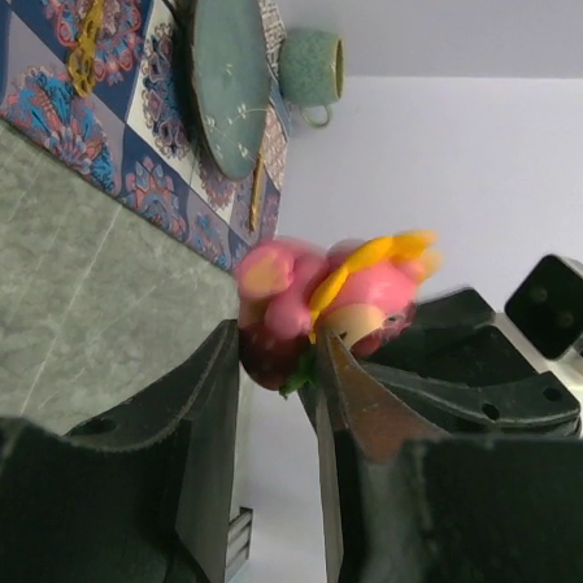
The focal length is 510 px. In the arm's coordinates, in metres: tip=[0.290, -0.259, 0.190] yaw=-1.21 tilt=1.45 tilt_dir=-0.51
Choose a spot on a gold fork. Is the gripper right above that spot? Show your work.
Gold fork: at (79, 62)
Going straight down, the gripper lands at: (281, 335)
Gap right in the picture ≈ 0.159 m, ignoring height (the point only appears left of the landing spot because of the viewpoint)
Gap up in the picture ≈ 0.114 m
Picture right, in the arm's axes = (cos(yaw), sin(yaw)) = (cos(-1.21), sin(-1.21)) = (0.353, -0.936)
Picture up, in the arm's axes = (-sin(yaw), cos(yaw)) = (0.936, 0.353)
Move = gap right * picture right + gap up * picture up = 0.159 * (0.353, -0.936) + 0.114 * (0.936, 0.353) = (0.163, -0.109) m
Target = tip + move = (0.290, -0.259) + (0.163, -0.109) = (0.453, -0.368) m
Length of the move = sqrt(0.163^2 + (-0.109)^2) = 0.196 m
Lined up (within 0.02 m)? 0.196 >= 0.02, so no
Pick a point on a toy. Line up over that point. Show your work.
Toy: at (353, 290)
Going straight down, the gripper lands at: (281, 335)
Gap right in the picture ≈ 0.004 m
Gap up in the picture ≈ 0.013 m
Picture right, in the arm's axes = (cos(yaw), sin(yaw)) = (cos(-1.21), sin(-1.21)) = (0.353, -0.936)
Picture up, in the arm's axes = (-sin(yaw), cos(yaw)) = (0.936, 0.353)
Move = gap right * picture right + gap up * picture up = 0.004 * (0.353, -0.936) + 0.013 * (0.936, 0.353) = (0.014, 0.001) m
Target = tip + move = (0.290, -0.259) + (0.014, 0.001) = (0.304, -0.258) m
Length of the move = sqrt(0.014^2 + 0.001^2) = 0.014 m
Already lined up (within 0.02 m)? 0.014 < 0.02, so yes
